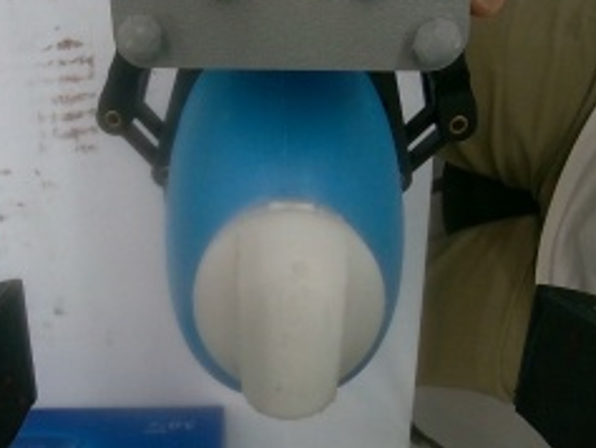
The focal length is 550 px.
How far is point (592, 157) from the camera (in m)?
0.428
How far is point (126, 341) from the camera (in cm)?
39.5
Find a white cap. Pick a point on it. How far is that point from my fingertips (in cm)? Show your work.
Where the fingertips would meet: pixel (265, 303), depth ≈ 11.4 cm
White cap: pixel (287, 285), depth ≈ 8.4 cm
Ahead = object depth − fingertip depth = 8.4 − 11.4 = -3.0 cm
Right of the fingertips ≈ 0.1 cm
Down from the fingertips ≈ -0.5 cm
Total distance = √(ahead² + right² + down²) = √((-3.0)² + 0.1² + (-0.5)²) = 3.0 cm
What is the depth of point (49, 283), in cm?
38.8
